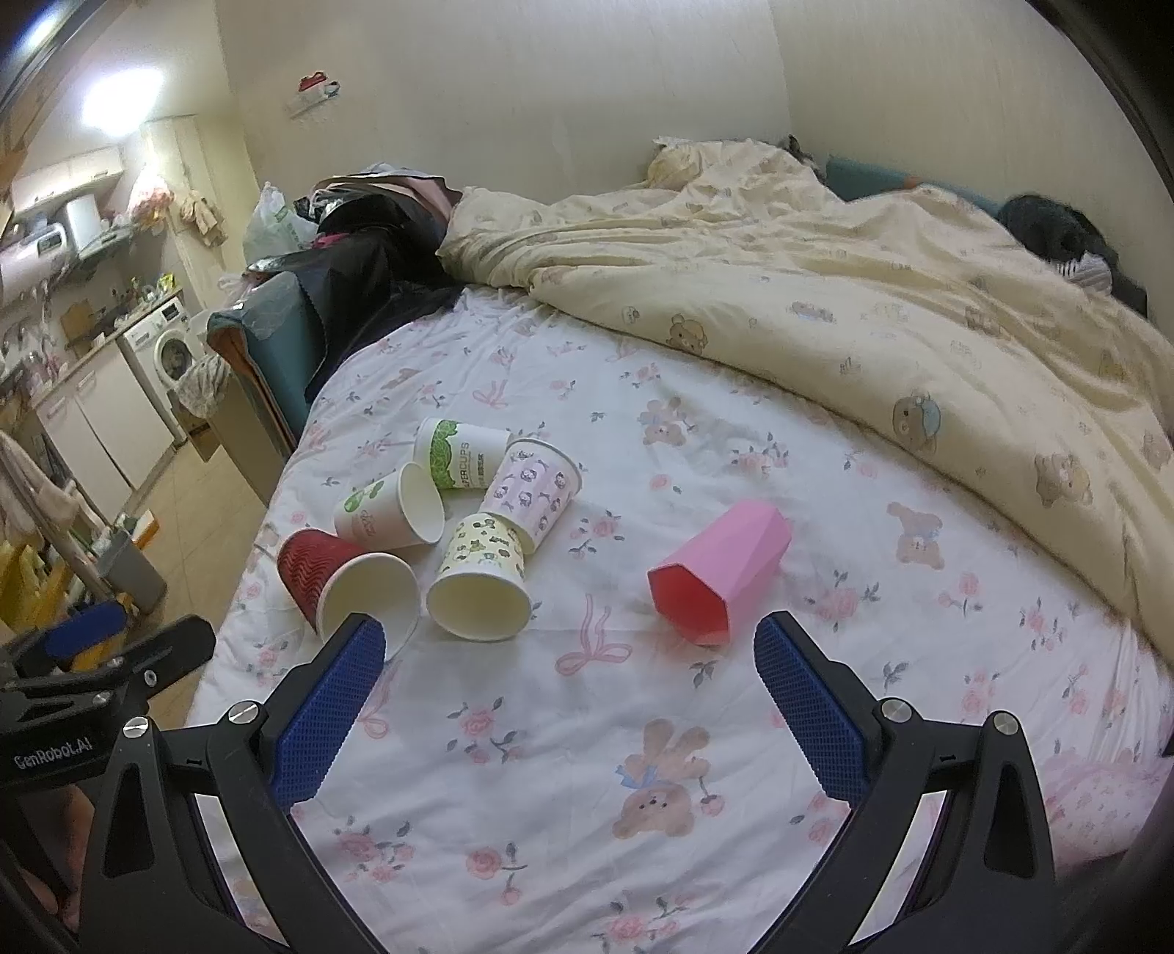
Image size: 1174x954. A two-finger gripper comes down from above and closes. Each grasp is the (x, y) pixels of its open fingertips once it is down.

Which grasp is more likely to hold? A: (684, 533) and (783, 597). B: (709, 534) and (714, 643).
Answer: A

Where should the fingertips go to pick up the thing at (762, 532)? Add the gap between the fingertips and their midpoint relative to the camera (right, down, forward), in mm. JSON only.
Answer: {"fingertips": [[682, 535], [782, 598]], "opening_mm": 85, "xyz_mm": [106, 51, 282]}

